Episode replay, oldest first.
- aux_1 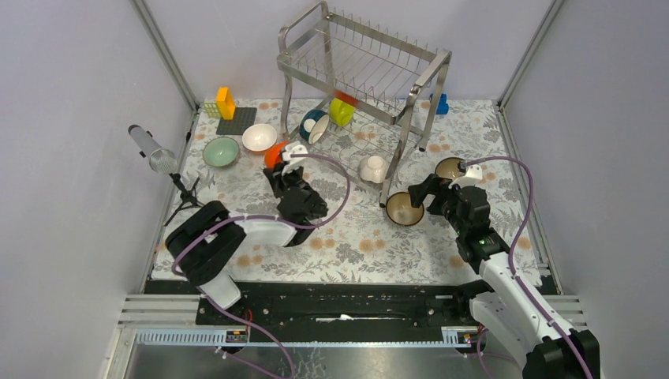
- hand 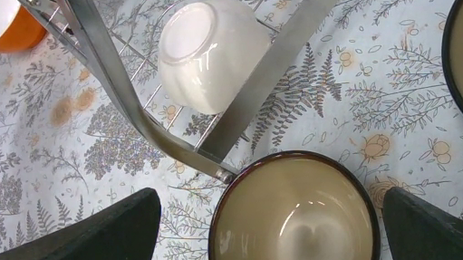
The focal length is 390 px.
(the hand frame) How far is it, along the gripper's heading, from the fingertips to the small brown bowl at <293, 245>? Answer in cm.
4.8
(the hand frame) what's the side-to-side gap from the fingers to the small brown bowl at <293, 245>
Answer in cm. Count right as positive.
1.6
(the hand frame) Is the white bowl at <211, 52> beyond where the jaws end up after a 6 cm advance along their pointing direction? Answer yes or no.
yes
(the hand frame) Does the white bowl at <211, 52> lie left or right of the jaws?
left
